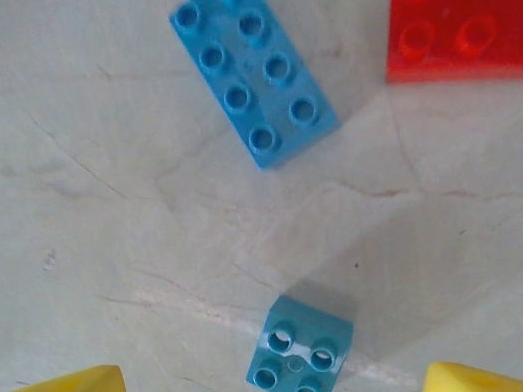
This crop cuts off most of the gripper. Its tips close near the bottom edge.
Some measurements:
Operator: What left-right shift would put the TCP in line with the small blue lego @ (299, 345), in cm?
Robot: About 1.0 centimetres right, I think.
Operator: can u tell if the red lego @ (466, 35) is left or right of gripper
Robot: Right, no doubt.
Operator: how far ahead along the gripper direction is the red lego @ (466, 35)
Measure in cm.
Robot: About 5.8 centimetres, forward only.
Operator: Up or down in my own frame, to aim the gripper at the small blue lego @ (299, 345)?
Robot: It's down.
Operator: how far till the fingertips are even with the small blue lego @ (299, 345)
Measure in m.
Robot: 0.041 metres or so.
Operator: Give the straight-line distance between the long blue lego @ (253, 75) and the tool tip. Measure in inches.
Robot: The gap is 3.8 inches.
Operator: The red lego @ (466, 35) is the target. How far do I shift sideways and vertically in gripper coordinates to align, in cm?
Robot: Go 5.5 centimetres right and 7.5 centimetres up.
